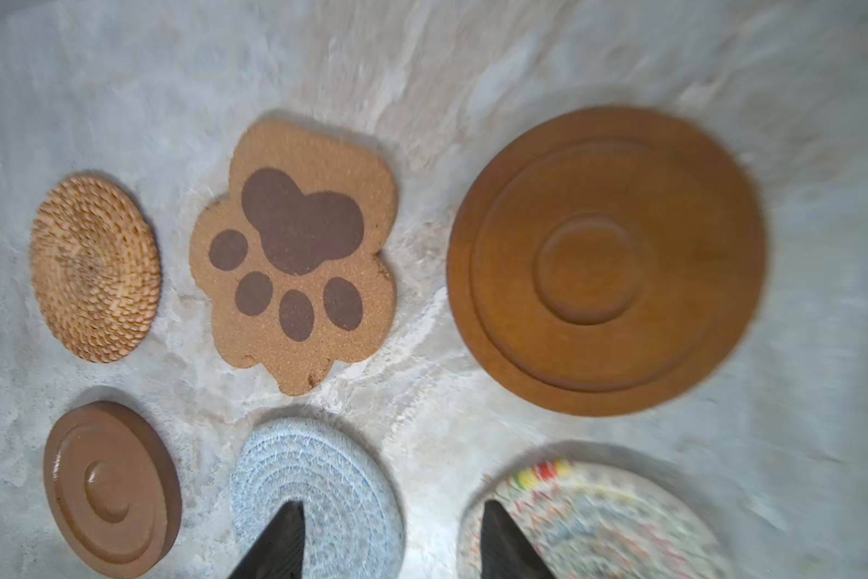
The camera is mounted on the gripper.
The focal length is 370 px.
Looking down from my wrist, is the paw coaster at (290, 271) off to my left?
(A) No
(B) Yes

B

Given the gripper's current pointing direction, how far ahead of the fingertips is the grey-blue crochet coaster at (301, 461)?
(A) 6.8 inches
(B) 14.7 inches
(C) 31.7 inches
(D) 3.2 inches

D

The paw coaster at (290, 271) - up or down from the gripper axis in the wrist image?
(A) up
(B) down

A

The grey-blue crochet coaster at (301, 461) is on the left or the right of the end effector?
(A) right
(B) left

B

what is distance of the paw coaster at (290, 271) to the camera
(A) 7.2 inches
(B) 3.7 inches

A

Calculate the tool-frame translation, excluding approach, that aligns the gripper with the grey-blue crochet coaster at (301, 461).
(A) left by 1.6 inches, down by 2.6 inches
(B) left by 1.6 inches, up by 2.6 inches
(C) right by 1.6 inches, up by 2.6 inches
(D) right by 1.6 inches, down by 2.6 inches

A

